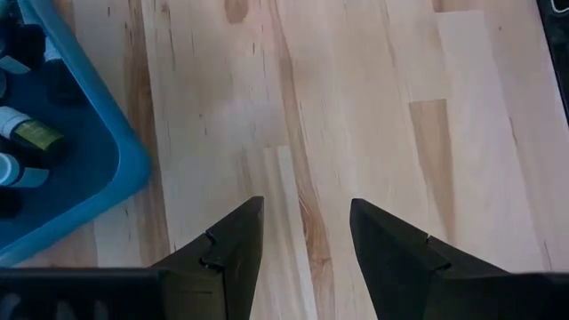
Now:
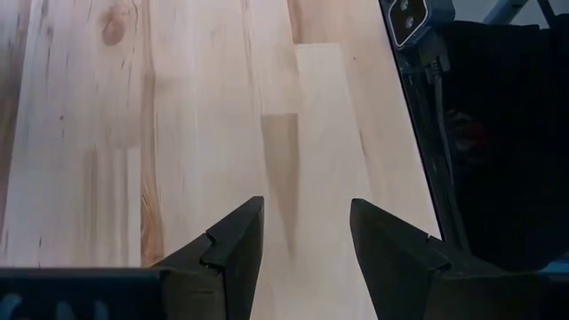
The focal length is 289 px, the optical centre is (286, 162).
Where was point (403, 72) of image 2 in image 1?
[553, 41]
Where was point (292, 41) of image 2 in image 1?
[433, 9]
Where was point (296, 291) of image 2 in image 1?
hidden
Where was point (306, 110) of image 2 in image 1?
[454, 94]
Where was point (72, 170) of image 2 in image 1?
[223, 173]
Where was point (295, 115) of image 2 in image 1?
[444, 100]
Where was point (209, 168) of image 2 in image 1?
[363, 164]
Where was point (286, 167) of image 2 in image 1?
[439, 159]
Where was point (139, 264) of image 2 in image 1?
[307, 269]
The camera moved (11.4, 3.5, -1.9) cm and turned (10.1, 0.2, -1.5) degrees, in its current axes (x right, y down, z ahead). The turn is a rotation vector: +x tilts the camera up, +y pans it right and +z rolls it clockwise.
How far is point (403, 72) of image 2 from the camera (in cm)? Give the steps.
Match in image 1: (553, 41)
Lens distortion: small
With the camera's turn undone = (553, 41) rotated by (-10.1, -0.2, 1.5) degrees = (539, 104)
Disparity in x = 539 - 403 = 136 px
Pixels from centre = 539 - 286 = 253 px
Depth = (focal length * move right - pixels from centre * move ahead) / disparity = (289 * 11.4 - 253 * (-1.9)) / 136 = (3294.6 - (-480.7)) / 136 = 3775.3 / 136 = 27.8 cm
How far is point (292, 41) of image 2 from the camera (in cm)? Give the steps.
Match in image 1: (433, 9)
Lens distortion: small
With the camera's turn undone = (433, 9) rotated by (-10.1, -0.2, 1.5) degrees = (424, 73)
Disparity in x = 424 - 292 = 132 px
Pixels from centre = 424 - 286 = 138 px
Depth = (focal length * move right - pixels from centre * move ahead) / disparity = (289 * 11.4 - 138 * (-1.9)) / 132 = (3294.6 - (-262.2)) / 132 = 3556.8 / 132 = 26.9 cm
